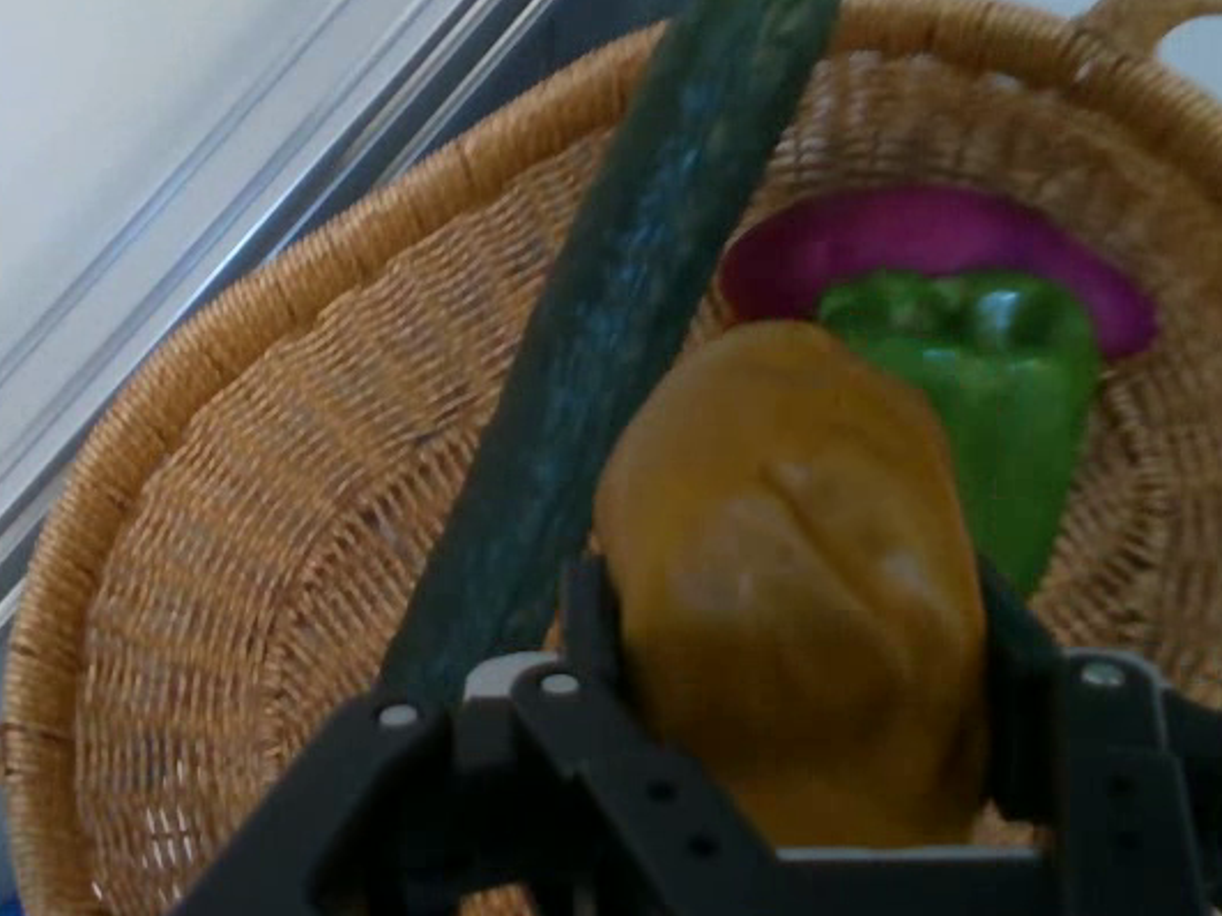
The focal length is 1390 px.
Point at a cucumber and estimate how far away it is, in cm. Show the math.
Pixel: (636, 298)
Edges: (551, 274), (683, 338)
Size in the image = sqrt((683 - 551)^2 + (338 - 274)^2) = 147 px
True size: about 3.8 cm
Distance = focal length * true size / size in the image = 1390 * 3.8 / 147 = 35.9 cm
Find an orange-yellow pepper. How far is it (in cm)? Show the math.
Pixel: (797, 574)
Edges: (622, 641), (974, 553)
Size in the image = sqrt((974 - 622)^2 + (641 - 553)^2) = 363 px
True size: about 4.2 cm
Distance = focal length * true size / size in the image = 1390 * 4.2 / 363 = 16.1 cm
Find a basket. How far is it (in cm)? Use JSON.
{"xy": [242, 597], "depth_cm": 43.7}
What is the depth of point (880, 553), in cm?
15.3
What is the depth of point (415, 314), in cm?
43.0
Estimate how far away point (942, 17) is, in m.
0.381
